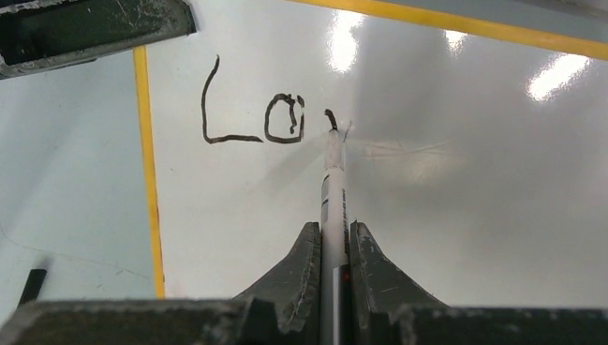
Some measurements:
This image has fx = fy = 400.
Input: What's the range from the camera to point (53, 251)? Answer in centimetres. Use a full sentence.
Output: In this image, the depth of point (53, 251) is roughly 37.7 cm.
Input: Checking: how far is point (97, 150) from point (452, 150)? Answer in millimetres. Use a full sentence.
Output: Point (97, 150) and point (452, 150) are 352 mm apart.
